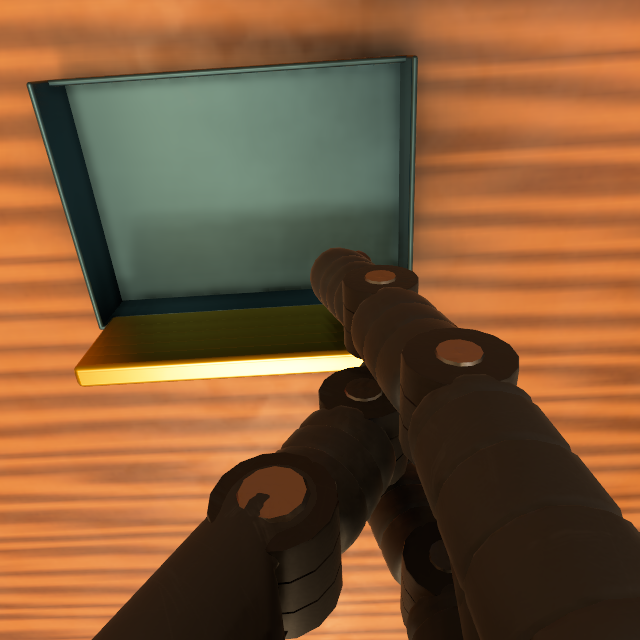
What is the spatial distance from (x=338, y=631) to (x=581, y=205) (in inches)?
17.22

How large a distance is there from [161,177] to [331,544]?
0.254m

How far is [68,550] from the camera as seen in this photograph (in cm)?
43.3

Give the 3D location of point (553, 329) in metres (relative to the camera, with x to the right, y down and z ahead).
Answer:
(0.156, 0.006, 0.340)

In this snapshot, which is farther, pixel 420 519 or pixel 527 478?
pixel 420 519

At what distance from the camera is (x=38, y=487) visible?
39.9 centimetres

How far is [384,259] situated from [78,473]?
286 millimetres

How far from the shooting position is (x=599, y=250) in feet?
1.032

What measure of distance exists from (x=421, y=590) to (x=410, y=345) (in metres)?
0.048

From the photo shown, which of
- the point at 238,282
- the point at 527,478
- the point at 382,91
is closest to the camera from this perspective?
the point at 527,478

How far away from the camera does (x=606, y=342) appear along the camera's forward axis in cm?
34.5

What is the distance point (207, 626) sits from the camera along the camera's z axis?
2.50 inches

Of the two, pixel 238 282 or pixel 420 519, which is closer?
pixel 420 519

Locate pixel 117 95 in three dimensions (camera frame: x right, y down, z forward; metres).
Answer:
(-0.106, -0.118, 0.266)

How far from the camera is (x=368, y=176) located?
288 millimetres

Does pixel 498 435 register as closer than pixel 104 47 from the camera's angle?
Yes

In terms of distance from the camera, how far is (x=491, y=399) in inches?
2.60

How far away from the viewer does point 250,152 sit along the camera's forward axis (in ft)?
0.921

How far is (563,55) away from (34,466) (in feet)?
1.456

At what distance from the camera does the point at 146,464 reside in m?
0.390

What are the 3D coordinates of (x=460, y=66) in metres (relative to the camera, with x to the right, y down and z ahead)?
(0.073, -0.133, 0.266)

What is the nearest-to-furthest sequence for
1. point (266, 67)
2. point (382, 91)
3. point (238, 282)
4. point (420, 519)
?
point (420, 519)
point (266, 67)
point (382, 91)
point (238, 282)

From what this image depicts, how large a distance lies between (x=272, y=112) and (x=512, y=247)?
0.163 m
